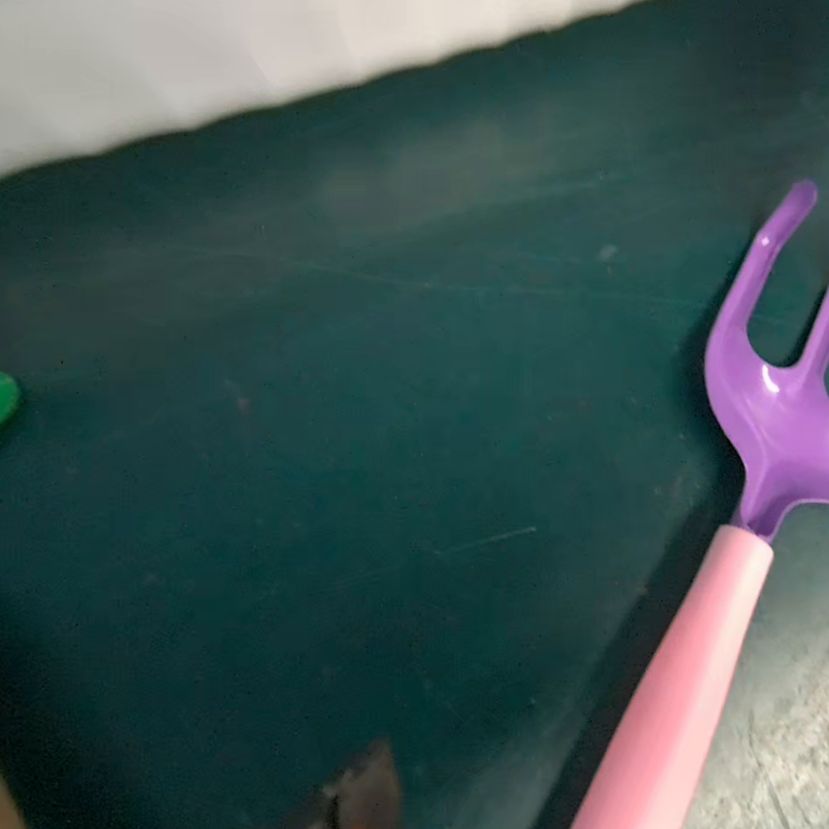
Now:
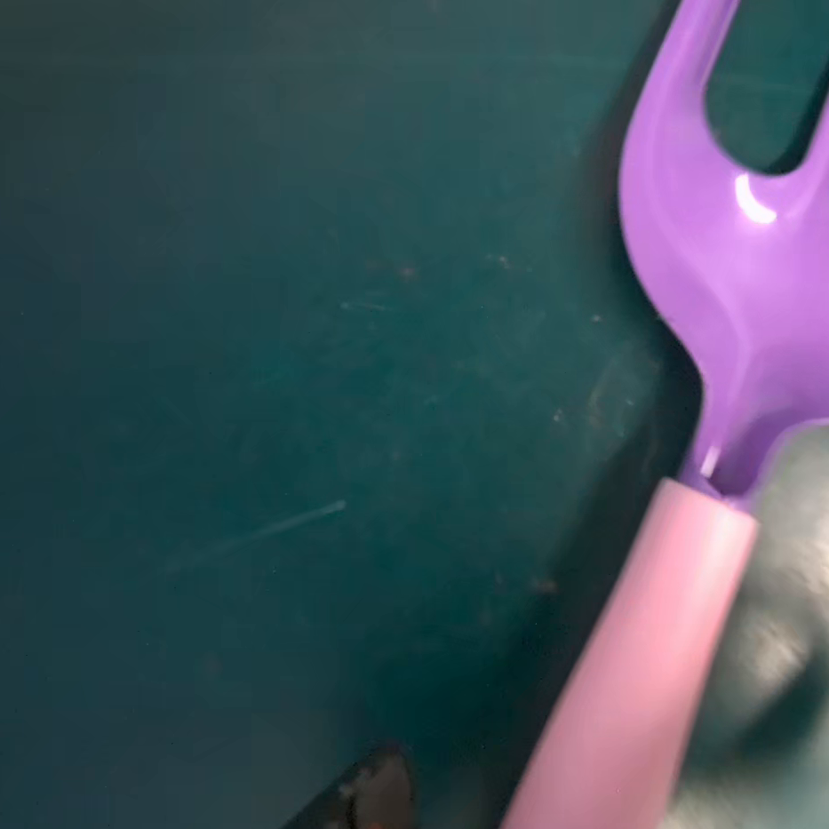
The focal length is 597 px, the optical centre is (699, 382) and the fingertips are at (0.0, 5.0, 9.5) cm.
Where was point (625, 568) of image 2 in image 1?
[699, 572]
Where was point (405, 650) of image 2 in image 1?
[557, 623]
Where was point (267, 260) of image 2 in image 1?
[509, 390]
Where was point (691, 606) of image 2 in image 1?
[738, 597]
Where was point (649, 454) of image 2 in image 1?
[707, 517]
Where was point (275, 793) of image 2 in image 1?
[469, 709]
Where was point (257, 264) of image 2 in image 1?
[503, 391]
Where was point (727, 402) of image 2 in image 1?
[757, 484]
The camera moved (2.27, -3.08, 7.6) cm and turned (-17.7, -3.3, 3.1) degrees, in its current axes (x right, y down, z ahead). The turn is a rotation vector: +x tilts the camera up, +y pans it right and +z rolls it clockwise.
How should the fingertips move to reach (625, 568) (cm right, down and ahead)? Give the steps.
In image 1: (699, 572)
Lens distortion: small
Corrected for the turn = (699, 572) rotated by (17.7, 3.3, -3.1) degrees = (738, 381)
Parallax in y = 381 - 568 = -187 px
Pixels from centre = 381 - 382 = -1 px
Depth = (focal length * move down - pixels from centre * move ahead) / parallax = (597 * (-3.08) - (-1) * 7.6) / (-187) = (-1838.76 - (-7.6)) / (-187) = -1831.16 / (-187) = 9.8 cm
Right of the camera ~ -1.2 cm
Down from the camera ~ 2.8 cm
Offset = (right, down, depth) - fingertips = (-1.2, 2.8, 9.8) - (0.0, 5.0, 9.5) = (-1.2, -2.2, 0.3) cm
Between the fingers? no
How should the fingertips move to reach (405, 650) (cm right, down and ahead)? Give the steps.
In image 1: (557, 623)
Lens distortion: small
Corrected for the turn = (557, 623) rotated by (17.7, 3.3, -3.1) degrees = (609, 431)
Parallax in y = 431 - 650 = -219 px
Pixels from centre = 431 - 382 = 49 px
Depth = (focal length * move down - pixels from centre * move ahead) / parallax = (597 * (-3.08) - 49 * 7.6) / (-219) = (-1838.76 - 372.4) / (-219) = -2211.16 / (-219) = 10.1 cm
Right of the camera ~ -5.0 cm
Down from the camera ~ 4.2 cm
Offset = (right, down, depth) - fingertips = (-5.0, 4.2, 10.1) - (0.0, 5.0, 9.5) = (-5.0, -0.8, 0.6) cm
Between the fingers? maybe
